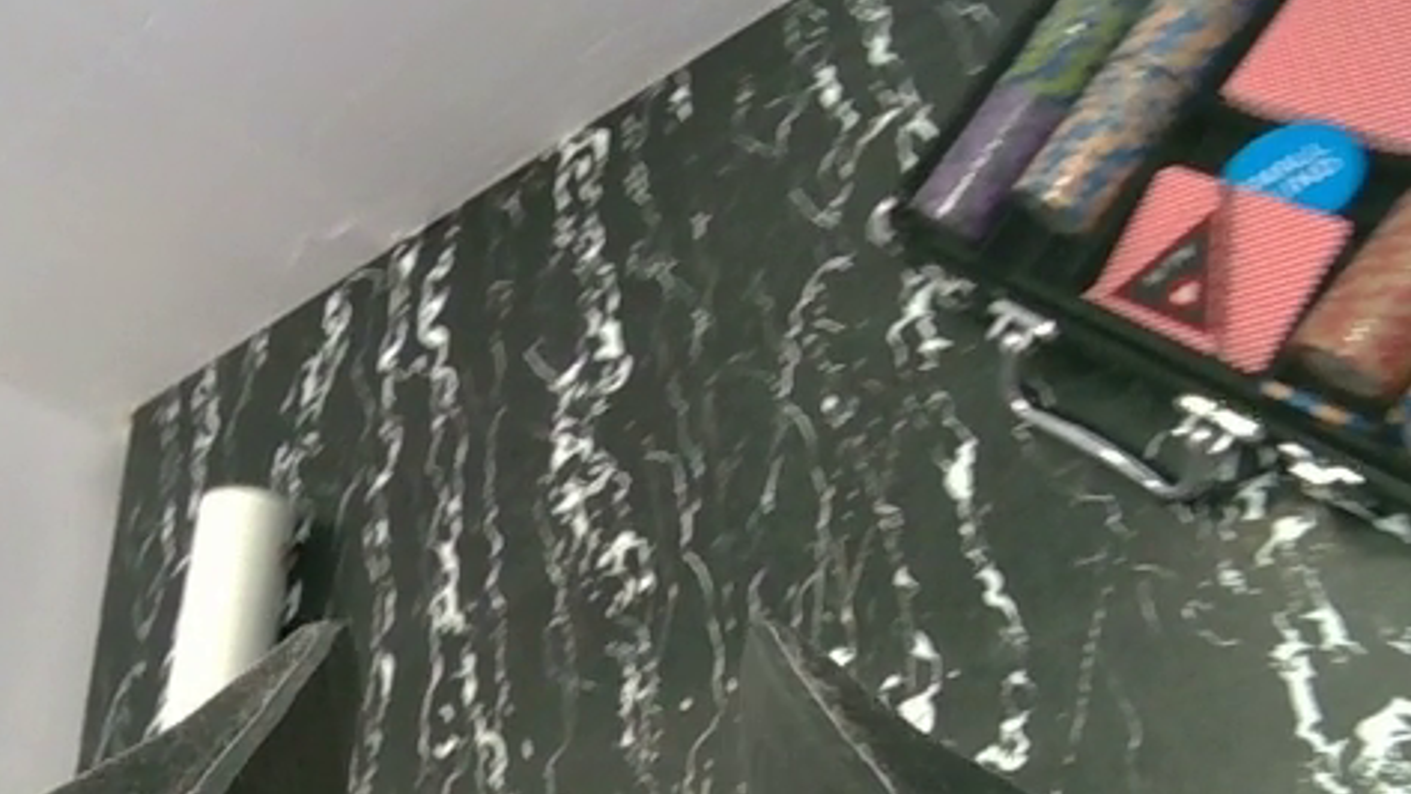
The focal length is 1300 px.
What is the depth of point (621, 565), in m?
0.687
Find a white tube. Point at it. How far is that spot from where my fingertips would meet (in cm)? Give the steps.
Where the fingertips would meet: at (545, 658), depth ≈ 14.9 cm
White tube: at (246, 517), depth ≈ 85.4 cm
Ahead = object depth − fingertip depth = 85.4 − 14.9 = 70.5 cm
Right of the fingertips ≈ -20.6 cm
Down from the fingertips ≈ 0.2 cm
Distance = √(ahead² + right² + down²) = √(70.5² + (-20.6)² + 0.2²) = 73.4 cm
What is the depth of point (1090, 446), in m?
0.527
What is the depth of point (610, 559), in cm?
69.4
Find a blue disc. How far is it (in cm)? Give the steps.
Location: (1299, 165)
Opposite edges: (1247, 144), (1364, 180)
Apparent span = √((1364 − 1247)² + (180 − 144)²) = 122 px
Physical span ≈ 4.5 cm
Distance = focal length × physical span / apparent span = 1300 × 4.5 / 122 = 48.0 cm
